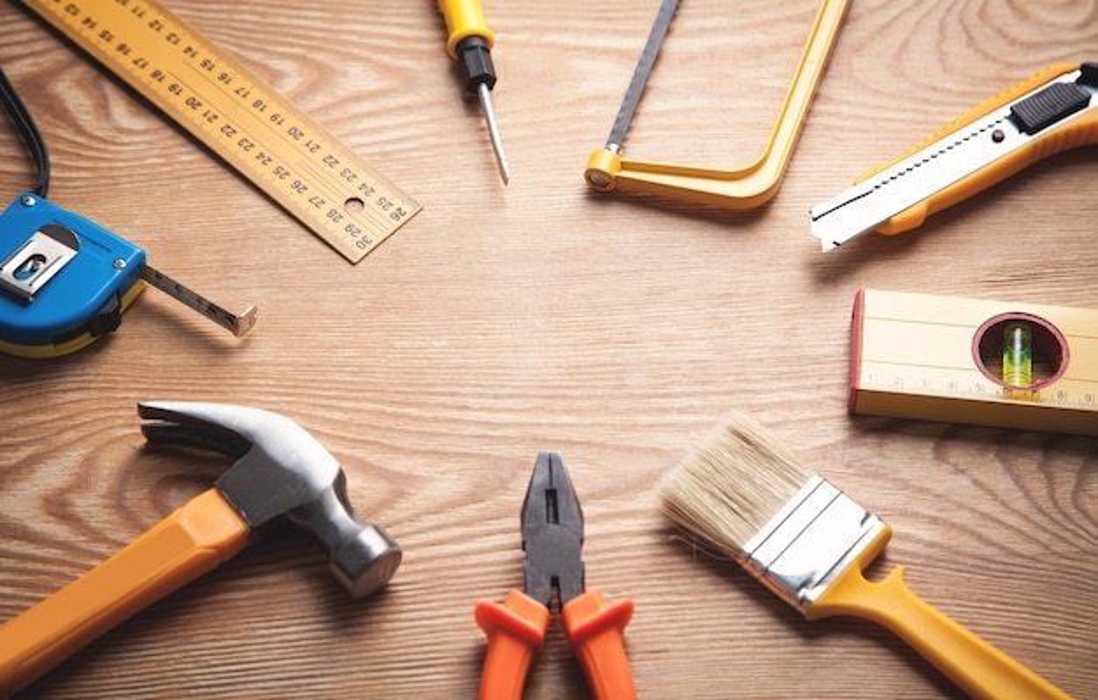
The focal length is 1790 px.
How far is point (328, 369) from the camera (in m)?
0.721
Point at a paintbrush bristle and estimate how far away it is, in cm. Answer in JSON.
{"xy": [732, 485], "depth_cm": 67.9}
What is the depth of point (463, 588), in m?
0.676
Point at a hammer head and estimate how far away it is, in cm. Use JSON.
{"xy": [281, 483], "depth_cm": 66.8}
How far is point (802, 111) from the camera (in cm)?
76.1
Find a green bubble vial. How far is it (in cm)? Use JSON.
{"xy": [1018, 355], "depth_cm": 70.6}
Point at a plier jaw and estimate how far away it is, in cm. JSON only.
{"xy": [553, 534], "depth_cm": 65.8}
